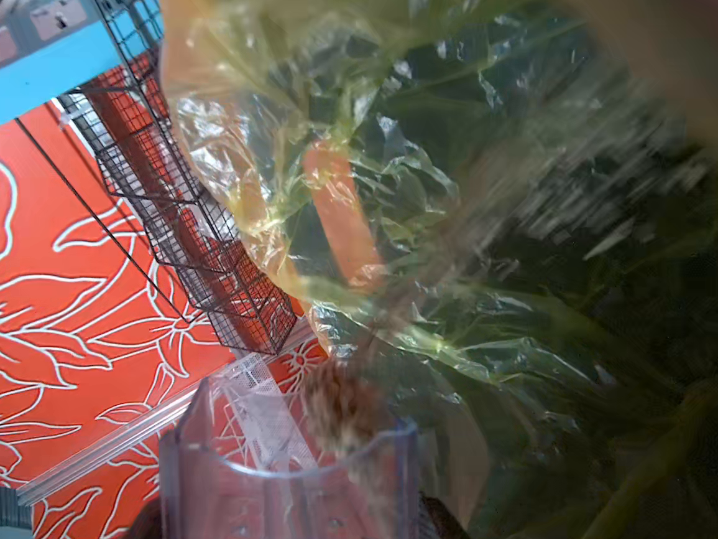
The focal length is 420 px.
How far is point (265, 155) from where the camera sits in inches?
7.09

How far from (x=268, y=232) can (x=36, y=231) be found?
0.412 meters

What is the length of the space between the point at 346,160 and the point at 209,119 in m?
0.065

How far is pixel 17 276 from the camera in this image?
46.6cm

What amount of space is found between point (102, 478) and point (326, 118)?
93.5 centimetres

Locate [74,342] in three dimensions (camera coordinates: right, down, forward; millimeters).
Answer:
(-445, 105, 589)

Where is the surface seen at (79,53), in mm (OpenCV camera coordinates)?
(-188, -135, 258)

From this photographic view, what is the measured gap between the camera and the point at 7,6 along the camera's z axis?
26.0 centimetres

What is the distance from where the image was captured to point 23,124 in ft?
1.109

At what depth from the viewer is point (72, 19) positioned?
0.253 meters

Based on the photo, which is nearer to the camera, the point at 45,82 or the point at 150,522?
the point at 150,522

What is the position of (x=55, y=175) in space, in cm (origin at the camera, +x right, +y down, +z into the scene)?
(-33.8, -9.8, 42.2)

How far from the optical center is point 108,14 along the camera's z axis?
0.851ft

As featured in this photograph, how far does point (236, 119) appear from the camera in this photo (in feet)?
0.539

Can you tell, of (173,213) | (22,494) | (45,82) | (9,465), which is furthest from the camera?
(22,494)

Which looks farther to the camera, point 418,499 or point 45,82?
point 45,82

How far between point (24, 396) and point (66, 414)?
0.105 metres

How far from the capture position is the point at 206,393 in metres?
0.110

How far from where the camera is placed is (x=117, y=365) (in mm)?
682

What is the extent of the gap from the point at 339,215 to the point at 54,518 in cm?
95.3

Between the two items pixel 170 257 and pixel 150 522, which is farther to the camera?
pixel 170 257

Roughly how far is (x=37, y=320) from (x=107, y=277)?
111 millimetres

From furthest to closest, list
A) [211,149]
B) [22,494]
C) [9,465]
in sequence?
[22,494], [9,465], [211,149]
